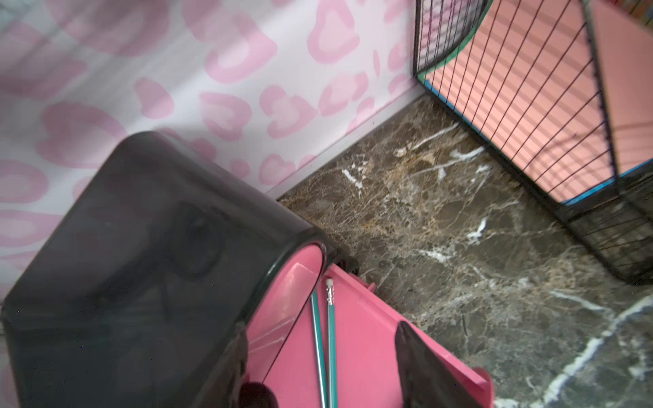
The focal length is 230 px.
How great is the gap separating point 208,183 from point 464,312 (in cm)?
25.7

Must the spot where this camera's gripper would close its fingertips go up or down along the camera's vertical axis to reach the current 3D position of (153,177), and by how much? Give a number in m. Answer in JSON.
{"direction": "up", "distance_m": 0.069}

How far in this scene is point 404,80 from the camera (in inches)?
13.14

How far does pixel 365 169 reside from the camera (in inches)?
12.49

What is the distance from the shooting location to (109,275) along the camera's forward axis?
161 millimetres

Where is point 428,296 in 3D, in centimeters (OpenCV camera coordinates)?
(11.6, 9.2, 24.2)

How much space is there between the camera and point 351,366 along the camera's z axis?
180 mm

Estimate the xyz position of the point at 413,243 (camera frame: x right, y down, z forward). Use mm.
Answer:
(109, 43, 264)

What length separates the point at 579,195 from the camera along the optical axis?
0.665 ft

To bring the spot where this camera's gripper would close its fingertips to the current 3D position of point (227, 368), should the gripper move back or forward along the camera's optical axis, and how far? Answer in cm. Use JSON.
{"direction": "back", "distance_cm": 2.7}

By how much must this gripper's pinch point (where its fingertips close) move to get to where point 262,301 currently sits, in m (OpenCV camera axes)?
(-0.028, -0.005, 0.019)

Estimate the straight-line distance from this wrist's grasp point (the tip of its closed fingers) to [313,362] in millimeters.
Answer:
119

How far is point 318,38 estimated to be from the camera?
241 mm

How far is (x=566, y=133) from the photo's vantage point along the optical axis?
0.617ft

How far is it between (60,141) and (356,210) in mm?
307

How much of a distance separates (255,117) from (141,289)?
201mm

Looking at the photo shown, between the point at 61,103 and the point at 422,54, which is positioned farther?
the point at 422,54

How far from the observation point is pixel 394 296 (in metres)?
0.25

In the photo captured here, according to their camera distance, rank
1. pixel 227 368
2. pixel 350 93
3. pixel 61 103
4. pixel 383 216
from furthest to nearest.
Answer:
pixel 350 93 → pixel 383 216 → pixel 61 103 → pixel 227 368

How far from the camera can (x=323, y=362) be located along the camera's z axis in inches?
7.37

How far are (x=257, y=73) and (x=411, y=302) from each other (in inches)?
11.03

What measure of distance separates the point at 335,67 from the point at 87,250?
0.950ft

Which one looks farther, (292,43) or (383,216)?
(383,216)

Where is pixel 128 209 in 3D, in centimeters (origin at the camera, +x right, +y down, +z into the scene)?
(-14.3, 0.4, 17.2)

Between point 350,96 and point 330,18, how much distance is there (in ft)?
0.32

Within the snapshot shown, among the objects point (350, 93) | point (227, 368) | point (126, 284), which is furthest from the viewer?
point (350, 93)

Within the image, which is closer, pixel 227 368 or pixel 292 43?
pixel 227 368
